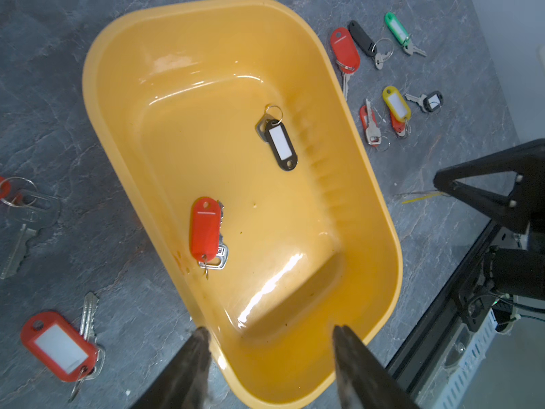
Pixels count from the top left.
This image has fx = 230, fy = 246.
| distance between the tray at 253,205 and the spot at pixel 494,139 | 48.4 cm |
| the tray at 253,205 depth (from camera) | 21.0 cm |
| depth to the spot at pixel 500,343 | 36.5 cm |
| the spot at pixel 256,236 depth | 20.9 cm |
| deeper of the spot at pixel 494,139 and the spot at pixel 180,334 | the spot at pixel 494,139 |
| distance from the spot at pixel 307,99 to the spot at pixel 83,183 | 18.7 cm |
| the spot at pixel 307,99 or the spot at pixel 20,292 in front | the spot at pixel 20,292 |
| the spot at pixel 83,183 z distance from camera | 16.1 cm |
